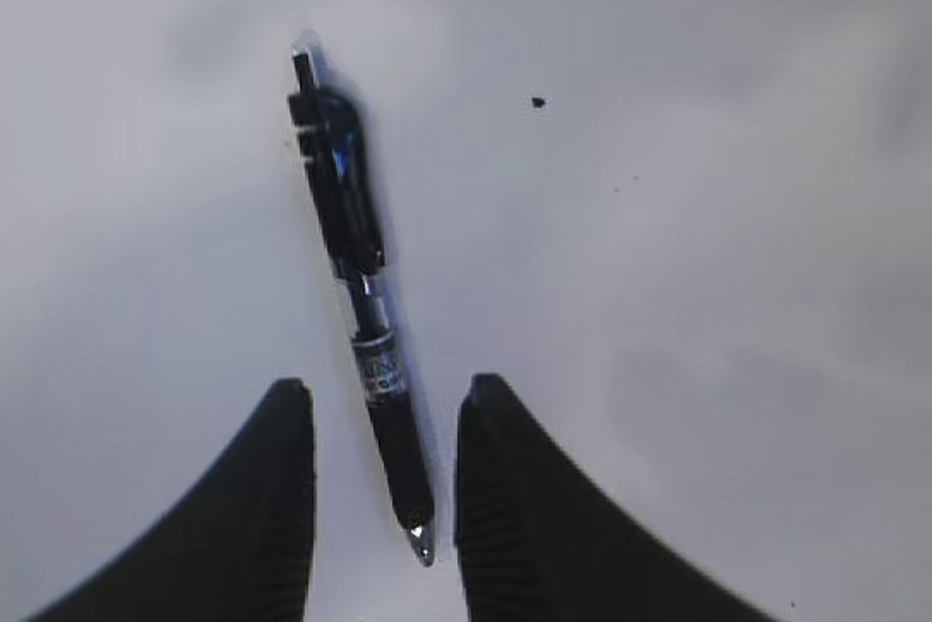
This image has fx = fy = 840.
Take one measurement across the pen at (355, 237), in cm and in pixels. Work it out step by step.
Physical size ≈ 14.1 cm
Opposite edges: (307, 48), (433, 539)
Apparent size = sqrt((433 - 307)^2 + (539 - 48)^2) = 507 px
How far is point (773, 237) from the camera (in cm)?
21.1
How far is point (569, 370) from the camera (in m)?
0.226
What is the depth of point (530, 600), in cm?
7.3
